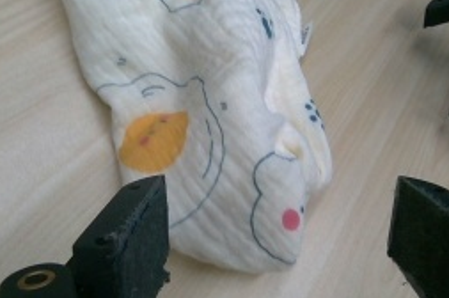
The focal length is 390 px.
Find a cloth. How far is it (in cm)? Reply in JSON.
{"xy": [217, 100], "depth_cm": 15.0}
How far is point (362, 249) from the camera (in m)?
0.213
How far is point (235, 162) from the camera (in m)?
0.148
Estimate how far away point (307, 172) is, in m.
0.171
